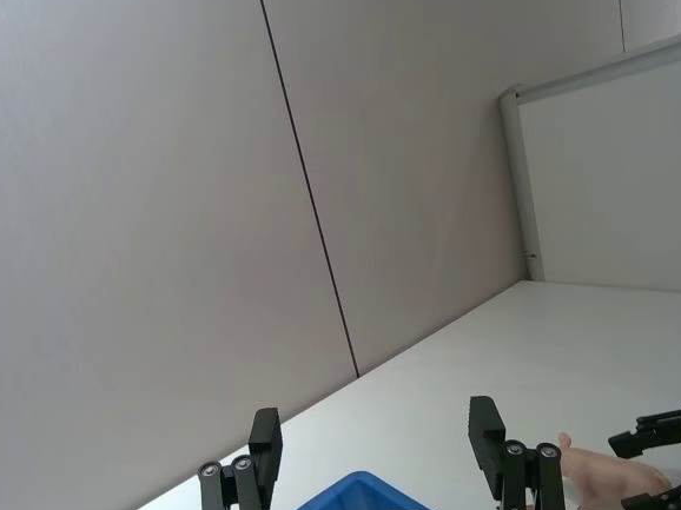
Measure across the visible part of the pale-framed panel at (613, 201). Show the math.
True size ≈ 33.2 cm
Endpoints: (613, 64), (613, 285)
Size in the image = 285 - 64 = 221 px
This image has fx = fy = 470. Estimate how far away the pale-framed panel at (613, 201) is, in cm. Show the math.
Depth = focal length × true size / size in the image = 470 × 33.2 / 221 = 70.6 cm
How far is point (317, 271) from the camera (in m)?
0.618
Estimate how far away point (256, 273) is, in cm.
56.6
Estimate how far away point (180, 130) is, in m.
0.501
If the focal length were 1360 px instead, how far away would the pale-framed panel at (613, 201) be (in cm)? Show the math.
Depth = focal length × true size / size in the image = 1360 × 33.2 / 221 = 204.3 cm
